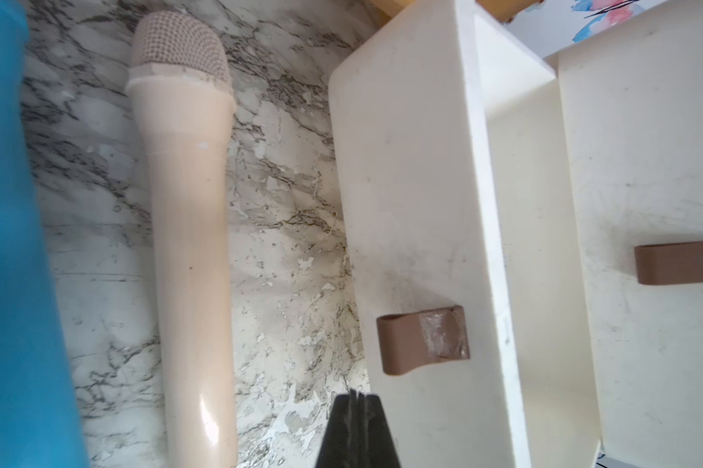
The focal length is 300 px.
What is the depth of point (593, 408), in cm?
21.7
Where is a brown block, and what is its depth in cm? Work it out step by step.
Position in the image: (689, 262)
Edges: (684, 243), (687, 283)
Apparent size = √((687 − 684)² + (283 − 243)²) = 40 px
Real size ≈ 2.2 cm
Distance = focal length × real size ÷ apparent size = 300 × 2.2 ÷ 40 = 16.5 cm
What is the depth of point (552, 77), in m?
0.209
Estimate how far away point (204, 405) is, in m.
0.145
